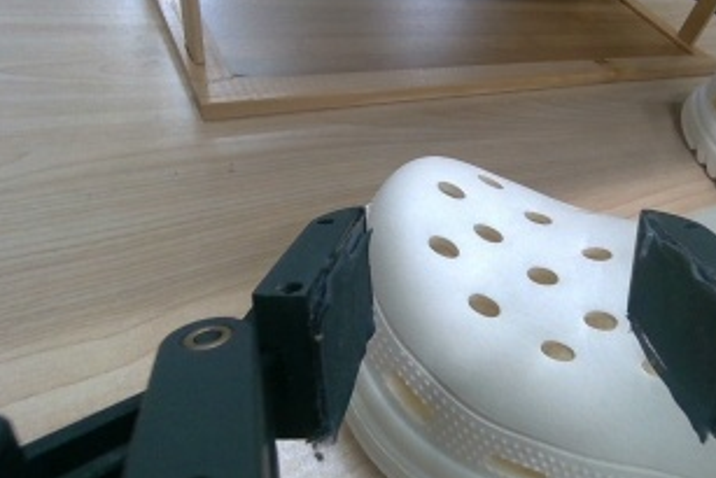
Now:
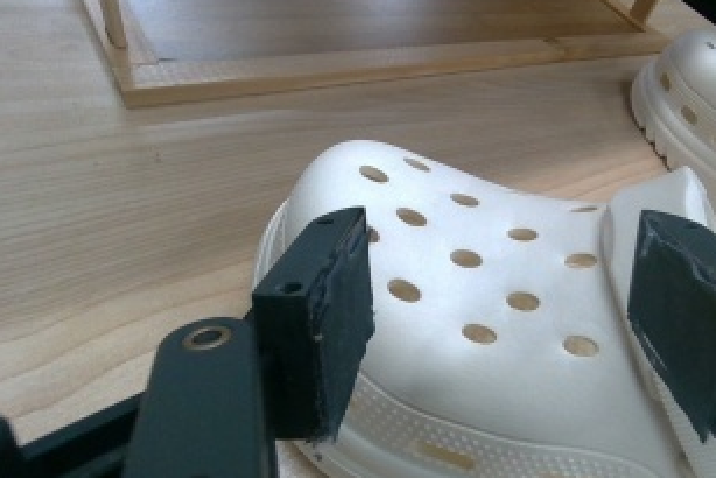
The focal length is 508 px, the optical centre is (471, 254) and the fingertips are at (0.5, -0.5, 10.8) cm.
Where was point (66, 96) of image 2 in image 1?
[149, 109]
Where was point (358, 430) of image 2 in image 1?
[432, 441]
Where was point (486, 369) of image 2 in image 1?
[560, 384]
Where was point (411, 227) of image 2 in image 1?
[488, 243]
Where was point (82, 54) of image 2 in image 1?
[163, 70]
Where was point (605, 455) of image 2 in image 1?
out of view
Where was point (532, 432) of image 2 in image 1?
[607, 450]
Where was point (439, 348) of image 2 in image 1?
[517, 363]
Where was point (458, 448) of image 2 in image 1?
[533, 464]
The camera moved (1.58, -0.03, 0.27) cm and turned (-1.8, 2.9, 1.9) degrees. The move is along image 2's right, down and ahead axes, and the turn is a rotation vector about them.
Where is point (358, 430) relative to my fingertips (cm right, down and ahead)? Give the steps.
In image 1: (432, 441)
Lens distortion: small
Corrected for the turn = (432, 441) rotated by (1.8, -2.9, -1.9) degrees = (413, 426)
Shift in x = 413 − 358 = 55 px
Pixels from centre = 413 − 471 = -58 px
Depth = (focal length × move right − pixels from centre × move ahead) ÷ shift = (508 × 1.58 − (-58) × 0.27) ÷ 55 = (802.64 − (-15.66)) ÷ 55 = 818.3 ÷ 55 = 14.9 cm
Right of the camera = (x − centre x) × depth ÷ focal length = (358 − 471) × 14.9 ÷ 508 = -3.3 cm
Down from the camera = (y − centre y) × depth ÷ focal length = (430 − 254) × 14.9 ÷ 508 = 5.2 cm
Offset = (right, down, depth) − fingertips = (-3.3, 5.2, 14.9) − (0.5, -0.5, 10.8) = (-3.8, 5.7, 4.1) cm
Between the fingers? no
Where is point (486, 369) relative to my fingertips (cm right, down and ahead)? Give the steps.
In image 1: (560, 384)
Lens distortion: small
Corrected for the turn = (560, 384) rotated by (1.8, -2.9, -1.9) degrees = (537, 364)
Shift in x = 537 − 486 = 51 px
Pixels from centre = 537 − 471 = 66 px
Depth = (focal length × move right − pixels from centre × move ahead) ÷ shift = (508 × 1.58 − 66 × 0.27) ÷ 51 = (802.64 − 17.82) ÷ 51 = 784.82 ÷ 51 = 15.4 cm
Right of the camera = (x − centre x) × depth ÷ focal length = (486 − 471) × 15.4 ÷ 508 = 0.5 cm
Down from the camera = (y − centre y) × depth ÷ focal length = (369 − 254) × 15.4 ÷ 508 = 3.5 cm
Offset = (right, down, depth) − fingertips = (0.5, 3.5, 15.4) − (0.5, -0.5, 10.8) = (0.0, 4.0, 4.6) cm
Between the fingers? no
